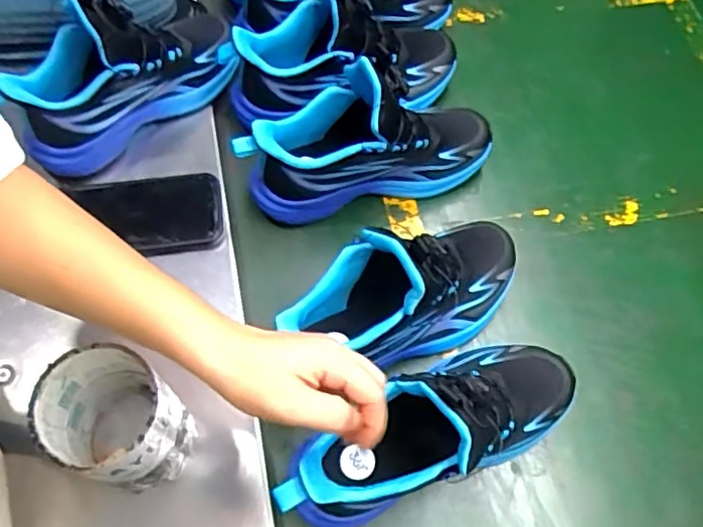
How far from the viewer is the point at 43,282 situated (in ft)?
1.177

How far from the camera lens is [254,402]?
1.116 feet

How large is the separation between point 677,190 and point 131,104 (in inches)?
22.14

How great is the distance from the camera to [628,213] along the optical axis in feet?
2.109

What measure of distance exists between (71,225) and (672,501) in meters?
0.513

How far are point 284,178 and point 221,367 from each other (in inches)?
10.21

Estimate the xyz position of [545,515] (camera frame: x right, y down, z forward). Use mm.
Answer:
(161, 209, 514)

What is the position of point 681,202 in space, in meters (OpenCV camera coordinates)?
(0.346, -0.064, 0.652)

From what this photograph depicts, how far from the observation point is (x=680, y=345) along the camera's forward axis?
1.877 feet

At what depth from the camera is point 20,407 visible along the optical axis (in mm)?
528

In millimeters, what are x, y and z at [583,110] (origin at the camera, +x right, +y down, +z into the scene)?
(262, -173, 700)

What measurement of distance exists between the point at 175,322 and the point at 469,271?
0.277m

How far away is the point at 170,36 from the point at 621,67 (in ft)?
1.691

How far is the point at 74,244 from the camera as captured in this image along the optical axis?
0.356 metres

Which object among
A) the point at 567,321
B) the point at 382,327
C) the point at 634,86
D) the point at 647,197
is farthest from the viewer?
the point at 634,86

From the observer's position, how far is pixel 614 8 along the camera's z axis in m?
0.792

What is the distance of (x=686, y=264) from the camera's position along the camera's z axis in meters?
0.615

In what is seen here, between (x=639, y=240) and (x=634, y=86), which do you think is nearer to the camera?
(x=639, y=240)

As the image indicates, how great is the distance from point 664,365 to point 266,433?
1.190 feet

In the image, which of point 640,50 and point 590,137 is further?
point 640,50

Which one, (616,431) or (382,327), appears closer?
(382,327)

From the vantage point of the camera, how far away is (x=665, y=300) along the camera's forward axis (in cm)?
59.5

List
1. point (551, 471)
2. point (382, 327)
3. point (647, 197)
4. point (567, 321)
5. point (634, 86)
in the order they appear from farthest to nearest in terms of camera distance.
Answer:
point (634, 86), point (647, 197), point (567, 321), point (551, 471), point (382, 327)
